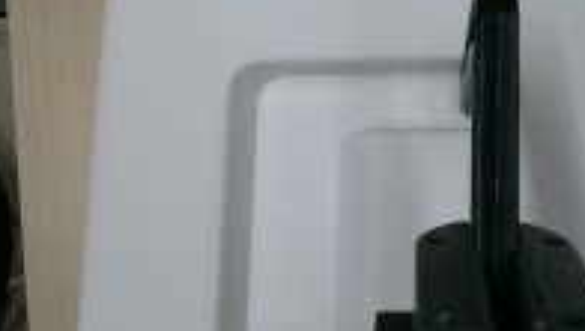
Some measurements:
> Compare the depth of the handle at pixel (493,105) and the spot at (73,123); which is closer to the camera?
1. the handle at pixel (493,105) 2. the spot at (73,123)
1
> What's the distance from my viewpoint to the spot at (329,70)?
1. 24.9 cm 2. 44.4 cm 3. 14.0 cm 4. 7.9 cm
3
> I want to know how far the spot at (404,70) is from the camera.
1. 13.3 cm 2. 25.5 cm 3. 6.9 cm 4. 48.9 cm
1
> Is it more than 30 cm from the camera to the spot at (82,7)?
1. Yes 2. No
1
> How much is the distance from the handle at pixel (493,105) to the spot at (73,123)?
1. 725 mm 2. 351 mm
2
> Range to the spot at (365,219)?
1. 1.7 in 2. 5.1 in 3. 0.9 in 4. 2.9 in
2
